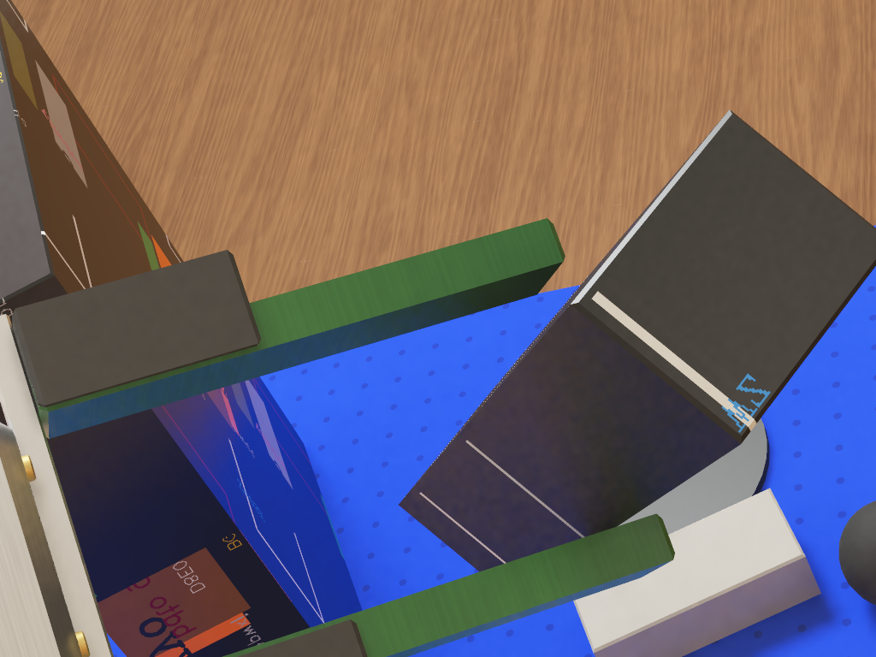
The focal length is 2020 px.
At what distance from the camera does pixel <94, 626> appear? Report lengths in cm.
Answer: Around 37.5 centimetres
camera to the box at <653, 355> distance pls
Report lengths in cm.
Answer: Around 32.0 centimetres
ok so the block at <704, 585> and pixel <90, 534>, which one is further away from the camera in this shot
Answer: The block at <704, 585>
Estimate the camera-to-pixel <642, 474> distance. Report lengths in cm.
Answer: Around 35.9 centimetres
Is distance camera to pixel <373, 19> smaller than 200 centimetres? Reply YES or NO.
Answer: NO
